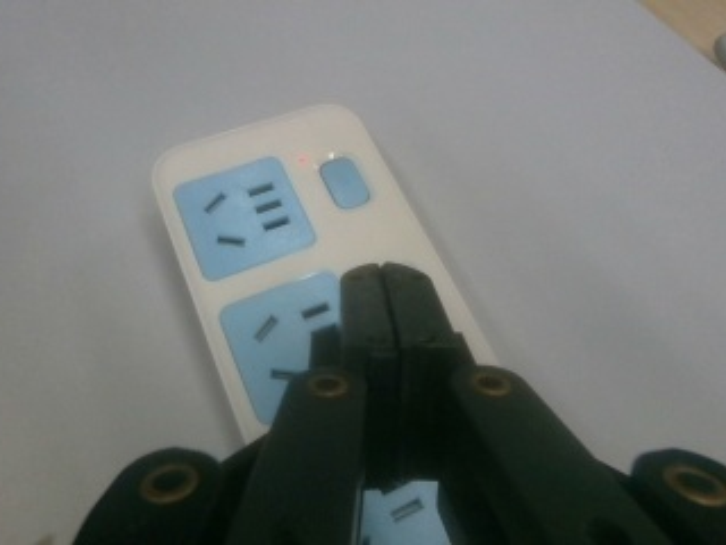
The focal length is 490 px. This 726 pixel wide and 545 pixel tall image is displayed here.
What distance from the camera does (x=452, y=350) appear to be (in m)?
0.082

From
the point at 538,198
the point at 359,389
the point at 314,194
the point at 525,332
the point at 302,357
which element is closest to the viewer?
the point at 359,389

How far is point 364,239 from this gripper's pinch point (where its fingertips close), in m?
0.039

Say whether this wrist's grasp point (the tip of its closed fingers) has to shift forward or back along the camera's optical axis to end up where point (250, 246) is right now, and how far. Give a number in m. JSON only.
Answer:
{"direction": "forward", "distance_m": 0.029}

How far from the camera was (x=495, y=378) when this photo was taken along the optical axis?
2.96 inches

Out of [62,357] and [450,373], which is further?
[62,357]

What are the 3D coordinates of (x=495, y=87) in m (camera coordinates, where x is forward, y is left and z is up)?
(0.223, -0.059, 0.083)

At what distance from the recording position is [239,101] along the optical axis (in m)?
0.199

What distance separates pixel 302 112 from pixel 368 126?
45 millimetres

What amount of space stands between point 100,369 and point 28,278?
1.65 inches

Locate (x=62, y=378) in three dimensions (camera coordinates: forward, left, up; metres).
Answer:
(0.148, 0.093, -0.033)

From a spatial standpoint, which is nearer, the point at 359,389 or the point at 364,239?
the point at 359,389

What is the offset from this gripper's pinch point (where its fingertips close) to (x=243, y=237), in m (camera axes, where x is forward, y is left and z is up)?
(0.030, 0.038, 0.017)

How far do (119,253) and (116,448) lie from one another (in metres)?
0.065

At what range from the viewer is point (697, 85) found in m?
0.241

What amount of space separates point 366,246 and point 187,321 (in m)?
0.065

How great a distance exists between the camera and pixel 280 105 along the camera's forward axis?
0.201m

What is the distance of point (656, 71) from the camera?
241 mm

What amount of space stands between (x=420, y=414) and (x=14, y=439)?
0.129m

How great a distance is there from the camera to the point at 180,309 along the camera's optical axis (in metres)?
0.161

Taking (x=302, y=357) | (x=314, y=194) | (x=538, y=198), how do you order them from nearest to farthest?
(x=302, y=357) → (x=314, y=194) → (x=538, y=198)

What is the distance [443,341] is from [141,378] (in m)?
0.109

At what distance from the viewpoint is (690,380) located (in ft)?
0.580

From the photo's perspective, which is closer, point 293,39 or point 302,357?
point 302,357

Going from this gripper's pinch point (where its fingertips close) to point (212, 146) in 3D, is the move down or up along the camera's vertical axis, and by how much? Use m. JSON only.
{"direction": "up", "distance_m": 0.046}

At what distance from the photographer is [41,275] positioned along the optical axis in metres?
0.159

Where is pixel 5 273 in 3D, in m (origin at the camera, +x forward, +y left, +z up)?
(0.158, 0.120, 0.000)
